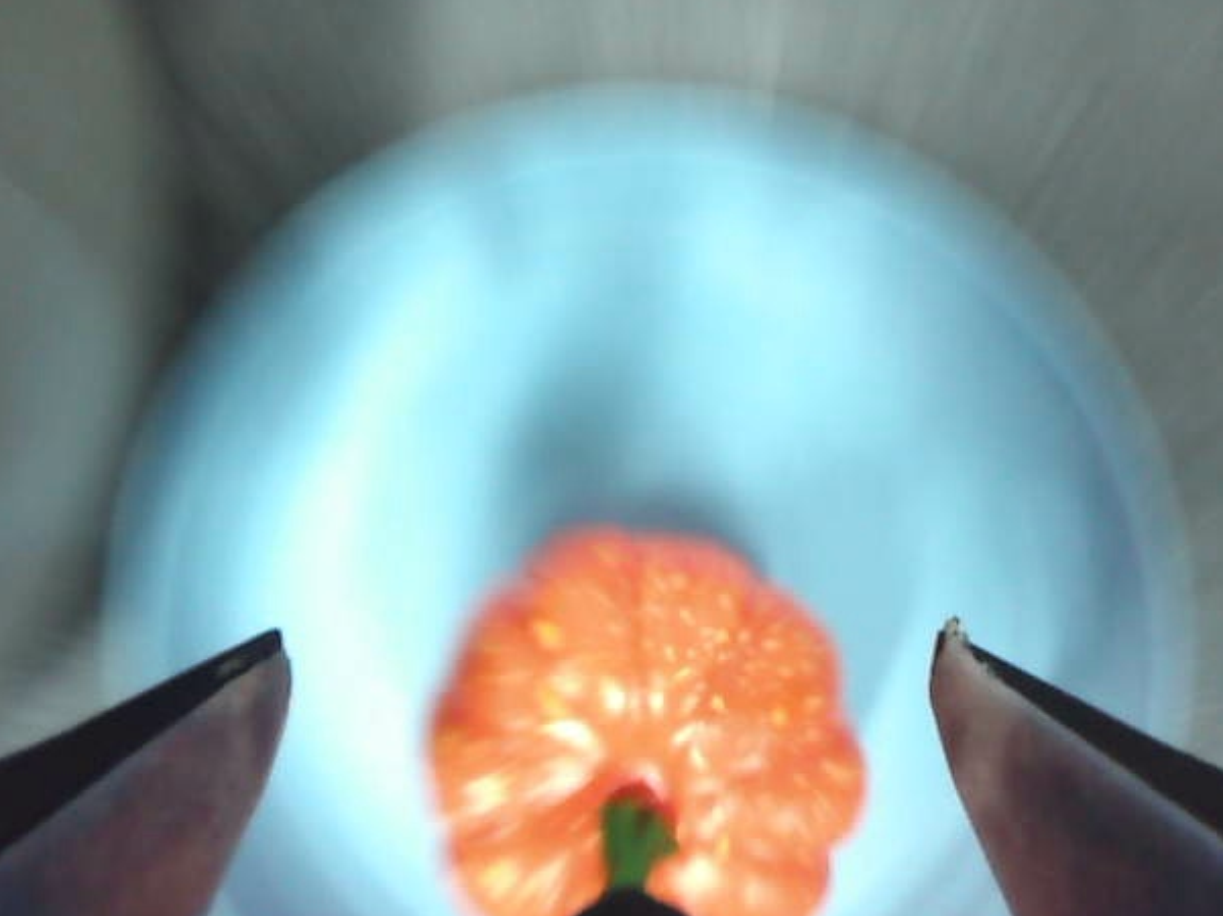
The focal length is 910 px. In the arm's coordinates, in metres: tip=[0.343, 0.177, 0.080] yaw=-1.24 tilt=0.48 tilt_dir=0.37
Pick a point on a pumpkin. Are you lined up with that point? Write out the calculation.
Pumpkin: pixel (650, 746)
Spot straight below the gripper: (614, 649)
Gap right in the image ≈ 0.005 m
Gap up in the image ≈ -0.016 m
Image right, in the arm's axes = (cos(yaw), sin(yaw)) = (cos(-1.24), sin(-1.24)) = (0.325, -0.946)
Image up, in the arm's axes = (-sin(yaw), cos(yaw)) = (0.946, 0.325)
Move = gap right × image right + gap up × image up = 0.005 × (0.325, -0.946) + (-0.016) × (0.946, 0.325) = (-0.014, -0.010) m
New position = tip + move = (0.343, 0.177) + (-0.014, -0.010) = (0.329, 0.167) m
Distance to move = √((-0.014)² + (-0.010)²) = 0.017 m
Lined up (within 0.02 m)? 0.017 < 0.02, so yes
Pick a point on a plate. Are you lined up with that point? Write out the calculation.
Plate: pixel (642, 296)
Spot straight below the gripper: (614, 649)
Gap right in the image ≈ 0.004 m
Gap up in the image ≈ 0.073 m
Image right, in the arm's axes = (cos(yaw), sin(yaw)) = (cos(-1.24), sin(-1.24)) = (0.325, -0.946)
Image up, in the arm's axes = (-sin(yaw), cos(yaw)) = (0.946, 0.325)
Move = gap right × image right + gap up × image up = 0.004 × (0.325, -0.946) + 0.073 × (0.946, 0.325) = (0.070, 0.020) m
New position = tip + move = (0.343, 0.177) + (0.070, 0.020) = (0.413, 0.197) m
Distance to move = √(0.070² + 0.020²) = 0.073 m
Lined up (within 0.02 m)? 0.073 ≥ 0.02, so no
